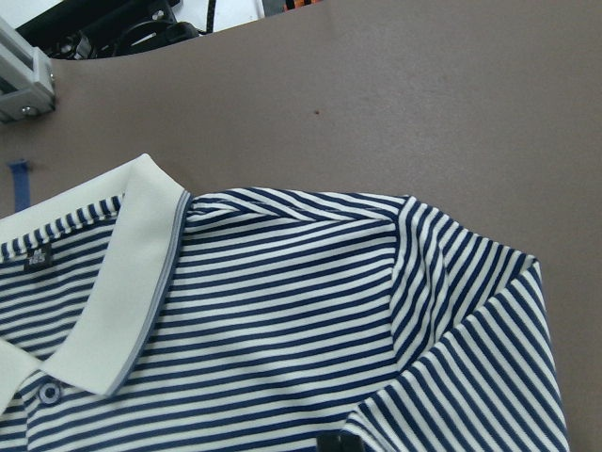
- Need depth of the point at (431, 434) from the camera. Use mm. Answer in JSON.
- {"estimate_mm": 174}
- Need depth of the point at (93, 359) from the camera. Use mm. Answer in JSON.
- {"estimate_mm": 218}
- Need depth of the point at (168, 352) from the camera. Use mm. Answer in JSON.
- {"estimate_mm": 221}
- Need depth of the point at (252, 69) from the camera. Use mm. Answer in JSON.
- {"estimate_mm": 270}
- Need depth of the point at (544, 274) from the camera. Use mm. Answer in JSON.
- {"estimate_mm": 211}
- Need depth of the point at (28, 373) from the camera. Use mm. Answer in JSON.
- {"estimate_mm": 220}
